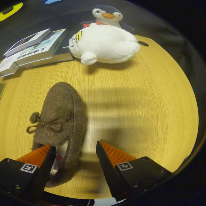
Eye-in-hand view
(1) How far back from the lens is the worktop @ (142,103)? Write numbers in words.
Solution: twenty-one centimetres
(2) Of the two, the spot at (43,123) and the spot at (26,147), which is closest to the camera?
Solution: the spot at (43,123)
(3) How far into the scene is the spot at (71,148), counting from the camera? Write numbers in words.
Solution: twelve centimetres
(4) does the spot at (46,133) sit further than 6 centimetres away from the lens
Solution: yes
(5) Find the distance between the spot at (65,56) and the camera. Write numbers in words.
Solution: twenty-three centimetres
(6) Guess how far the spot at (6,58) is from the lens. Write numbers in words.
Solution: twenty-one centimetres
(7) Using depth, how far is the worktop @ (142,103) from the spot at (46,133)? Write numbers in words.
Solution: twenty-one centimetres
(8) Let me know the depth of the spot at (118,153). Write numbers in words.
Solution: ten centimetres
